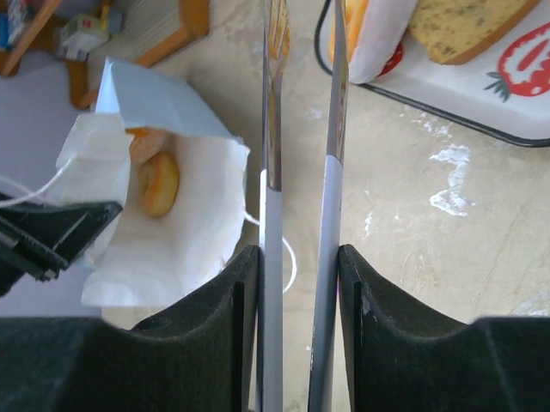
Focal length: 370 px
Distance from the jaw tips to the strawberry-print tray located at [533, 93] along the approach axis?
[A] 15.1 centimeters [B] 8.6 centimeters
A
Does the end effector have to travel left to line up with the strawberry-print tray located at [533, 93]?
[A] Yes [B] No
B
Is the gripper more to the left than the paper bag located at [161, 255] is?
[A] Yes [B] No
B
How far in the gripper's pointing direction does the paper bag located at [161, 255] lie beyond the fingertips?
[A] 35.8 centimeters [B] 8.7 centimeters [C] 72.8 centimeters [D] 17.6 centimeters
D
